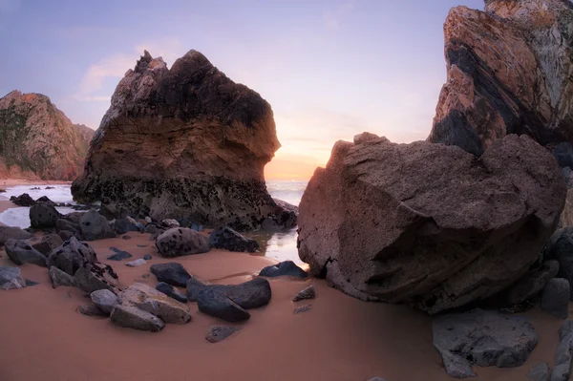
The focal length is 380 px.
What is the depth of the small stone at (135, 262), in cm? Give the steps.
Edges: (126, 265), (145, 260)
Real span ≈ 25.9 cm
Span in the image = √((145 - 126)² + (265 - 260)²) = 20 px
Distance from the camera = focal length · real span / span in the image = 380 · 25.9 / 20 = 492.1 cm
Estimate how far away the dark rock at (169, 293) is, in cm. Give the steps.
Edges: (157, 283), (187, 300)
Real span ≈ 33.7 cm
Span in the image = √((187 - 157)² + (300 - 283)²) = 34 px
Distance from the camera = focal length · real span / span in the image = 380 · 33.7 / 34 = 376.6 cm
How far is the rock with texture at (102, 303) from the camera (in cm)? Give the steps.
Edges: (90, 293), (112, 309)
Real span ≈ 21.9 cm
Span in the image = √((112 - 90)² + (309 - 293)²) = 27 px
Distance from the camera = focal length · real span / span in the image = 380 · 21.9 / 27 = 308.2 cm
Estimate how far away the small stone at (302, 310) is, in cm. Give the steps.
Edges: (293, 311), (311, 307)
Real span ≈ 15.7 cm
Span in the image = √((311 - 293)² + (311 - 307)²) = 18 px
Distance from the camera = focal length · real span / span in the image = 380 · 15.7 / 18 = 331.4 cm
